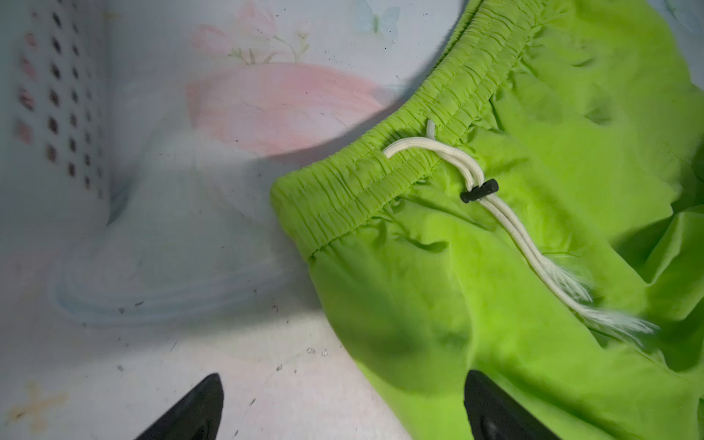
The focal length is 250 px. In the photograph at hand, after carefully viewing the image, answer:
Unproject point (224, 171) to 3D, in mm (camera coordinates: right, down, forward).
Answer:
(-78, -42, 163)

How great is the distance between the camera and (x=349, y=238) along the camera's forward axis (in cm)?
15.1

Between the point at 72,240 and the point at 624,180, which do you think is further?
the point at 624,180

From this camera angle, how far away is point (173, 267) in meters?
0.15

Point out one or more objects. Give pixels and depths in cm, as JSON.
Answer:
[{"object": "lime shorts", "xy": [495, 285], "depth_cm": 16.3}]

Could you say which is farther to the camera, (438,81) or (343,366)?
(438,81)

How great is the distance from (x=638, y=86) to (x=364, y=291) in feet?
0.96

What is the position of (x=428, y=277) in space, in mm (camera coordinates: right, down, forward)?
(51, 21, 146)

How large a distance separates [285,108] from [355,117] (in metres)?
0.05

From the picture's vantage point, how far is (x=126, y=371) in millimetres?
138

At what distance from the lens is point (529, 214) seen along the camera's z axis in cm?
18.1

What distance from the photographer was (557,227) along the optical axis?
0.18 meters

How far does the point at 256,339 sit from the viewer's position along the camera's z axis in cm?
15.3

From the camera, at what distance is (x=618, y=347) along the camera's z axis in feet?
0.53

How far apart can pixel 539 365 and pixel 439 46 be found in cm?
24.1

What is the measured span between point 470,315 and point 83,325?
220 mm

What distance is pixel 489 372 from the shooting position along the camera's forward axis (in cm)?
16.1

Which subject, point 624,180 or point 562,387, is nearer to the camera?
point 562,387
